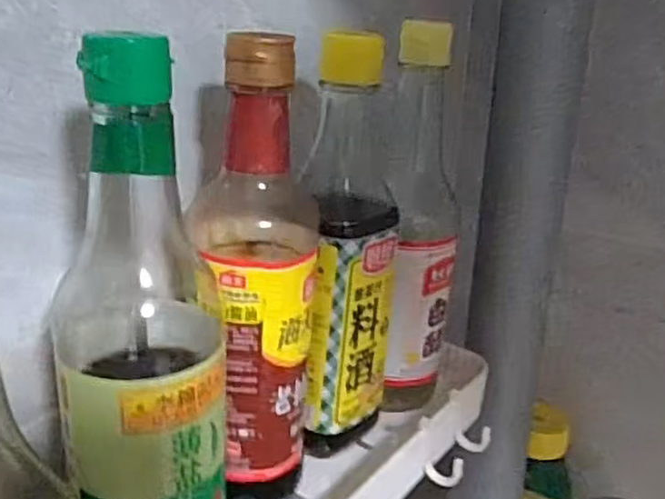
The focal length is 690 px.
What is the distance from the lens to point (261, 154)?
1.019 ft

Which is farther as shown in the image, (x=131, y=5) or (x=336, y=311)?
(x=336, y=311)

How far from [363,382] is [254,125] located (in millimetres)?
173

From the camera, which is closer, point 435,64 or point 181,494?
point 181,494

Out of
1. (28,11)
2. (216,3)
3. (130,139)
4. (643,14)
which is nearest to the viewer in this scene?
(130,139)

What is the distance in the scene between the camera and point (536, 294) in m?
0.501

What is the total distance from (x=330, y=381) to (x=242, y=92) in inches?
6.74

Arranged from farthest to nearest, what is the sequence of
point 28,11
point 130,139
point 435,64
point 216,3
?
point 435,64, point 216,3, point 28,11, point 130,139

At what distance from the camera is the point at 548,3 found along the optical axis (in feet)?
1.425

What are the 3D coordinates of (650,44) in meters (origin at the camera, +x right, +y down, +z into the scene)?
(0.235, -0.152, 0.518)

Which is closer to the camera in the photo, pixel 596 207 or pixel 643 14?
pixel 643 14

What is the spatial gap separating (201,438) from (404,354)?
0.637ft

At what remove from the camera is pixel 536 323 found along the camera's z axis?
0.509 metres

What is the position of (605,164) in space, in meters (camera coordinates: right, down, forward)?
(0.218, -0.068, 0.558)

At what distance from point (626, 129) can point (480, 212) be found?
0.147 metres

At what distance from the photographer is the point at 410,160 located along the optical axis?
421 millimetres

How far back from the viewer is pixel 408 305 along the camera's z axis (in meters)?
0.423

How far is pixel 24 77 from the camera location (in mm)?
269

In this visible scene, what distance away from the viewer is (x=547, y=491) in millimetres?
607

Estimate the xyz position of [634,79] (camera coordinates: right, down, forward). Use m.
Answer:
(0.230, -0.129, 0.531)

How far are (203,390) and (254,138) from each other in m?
0.114

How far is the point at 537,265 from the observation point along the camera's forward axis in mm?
493

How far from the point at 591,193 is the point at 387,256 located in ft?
0.860
